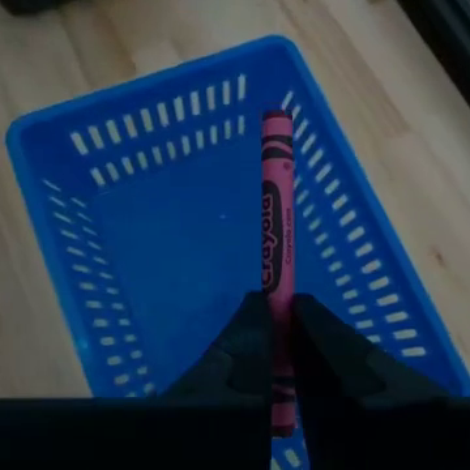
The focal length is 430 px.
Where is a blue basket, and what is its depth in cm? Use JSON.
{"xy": [150, 248], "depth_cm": 19.7}
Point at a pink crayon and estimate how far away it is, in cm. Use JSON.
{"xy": [276, 216], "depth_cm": 10.3}
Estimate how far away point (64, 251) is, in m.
0.146
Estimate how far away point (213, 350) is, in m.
0.074
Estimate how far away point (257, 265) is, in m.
0.200
